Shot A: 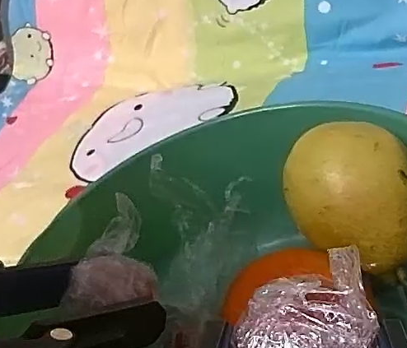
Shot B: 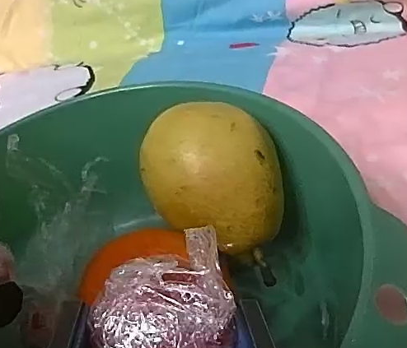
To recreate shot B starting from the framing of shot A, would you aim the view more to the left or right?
right
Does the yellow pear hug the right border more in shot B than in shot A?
no
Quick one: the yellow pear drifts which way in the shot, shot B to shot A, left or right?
right
